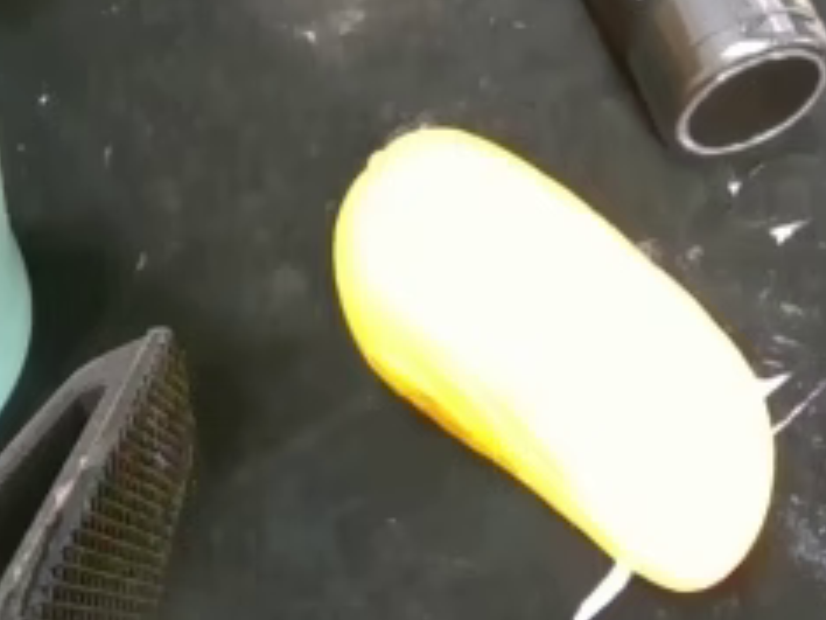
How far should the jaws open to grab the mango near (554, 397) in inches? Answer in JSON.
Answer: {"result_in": 2.2}
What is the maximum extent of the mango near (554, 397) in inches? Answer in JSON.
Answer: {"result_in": 4.6}
